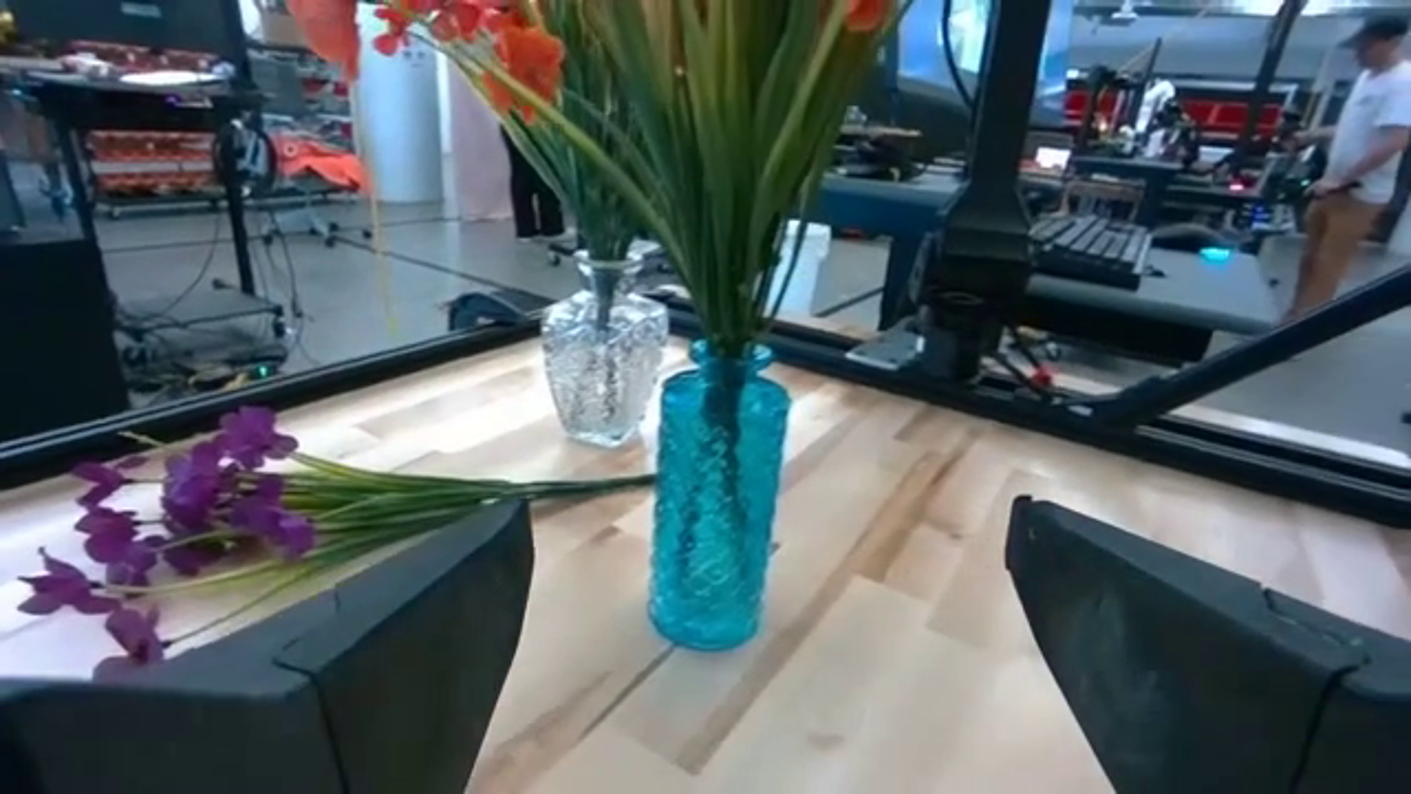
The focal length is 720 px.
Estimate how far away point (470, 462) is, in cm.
46.1
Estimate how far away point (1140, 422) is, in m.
0.543
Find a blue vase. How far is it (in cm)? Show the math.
Location: (719, 508)
Opposite edges: (655, 493), (778, 503)
Size in pixels = √((778 − 655)² + (503 − 493)²) = 123 px
True size ≈ 5.3 cm
Depth = focal length × true size / size in pixels = 720 × 5.3 / 123 = 31.0 cm
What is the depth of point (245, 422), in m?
0.364
